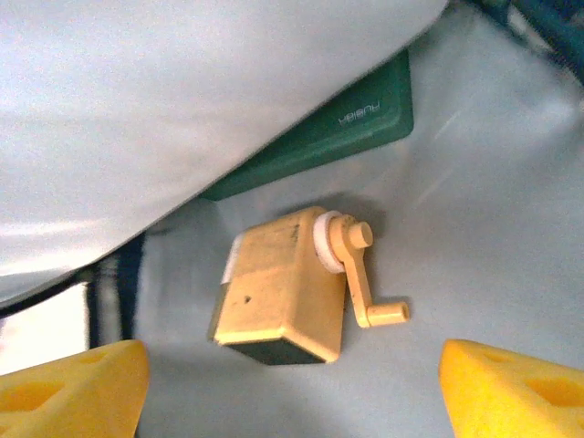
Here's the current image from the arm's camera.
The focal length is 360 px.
the green case located at (338, 137) distance along gripper axis: 147 mm
required lateral move for the green case located at (338, 137): Right
gripper advance to level with the yellow crank pencil sharpener located at (287, 292): 71 mm
